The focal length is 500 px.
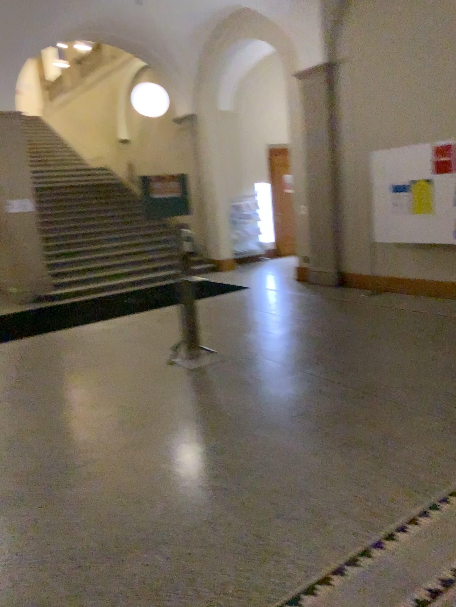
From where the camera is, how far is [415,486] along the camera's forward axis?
2.59 meters

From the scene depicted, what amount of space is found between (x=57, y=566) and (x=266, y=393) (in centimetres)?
207

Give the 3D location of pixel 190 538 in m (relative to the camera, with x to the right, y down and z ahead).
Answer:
(-0.17, 1.12, 2.33)

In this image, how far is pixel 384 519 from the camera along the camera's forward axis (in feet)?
7.70

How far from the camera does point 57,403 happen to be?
4.13 m

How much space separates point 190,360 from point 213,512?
241cm

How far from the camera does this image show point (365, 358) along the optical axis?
14.8 ft

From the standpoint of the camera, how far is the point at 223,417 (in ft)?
11.8

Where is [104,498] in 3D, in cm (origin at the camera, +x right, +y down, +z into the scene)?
(-66, 109, 272)

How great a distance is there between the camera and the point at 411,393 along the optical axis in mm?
3713

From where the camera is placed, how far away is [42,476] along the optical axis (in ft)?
9.88

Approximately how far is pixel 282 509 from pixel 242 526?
0.23 meters

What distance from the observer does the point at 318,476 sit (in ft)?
8.98

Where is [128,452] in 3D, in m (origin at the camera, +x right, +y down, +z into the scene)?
(-0.63, 0.99, 3.19)

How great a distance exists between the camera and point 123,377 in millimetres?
4613

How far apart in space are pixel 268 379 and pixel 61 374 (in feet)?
6.65

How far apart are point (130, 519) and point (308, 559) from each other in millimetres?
909
